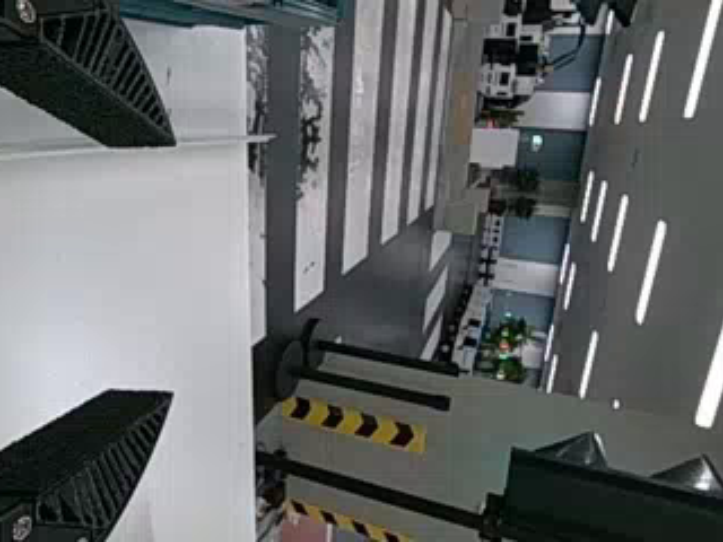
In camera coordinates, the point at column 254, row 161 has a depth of 2.018 m.
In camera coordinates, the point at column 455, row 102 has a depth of 6.573 m.
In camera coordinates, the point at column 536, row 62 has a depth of 8.698 m.
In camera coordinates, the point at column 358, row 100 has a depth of 3.115 m.
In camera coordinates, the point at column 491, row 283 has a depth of 14.212 m.
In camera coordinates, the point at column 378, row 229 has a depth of 4.012 m.
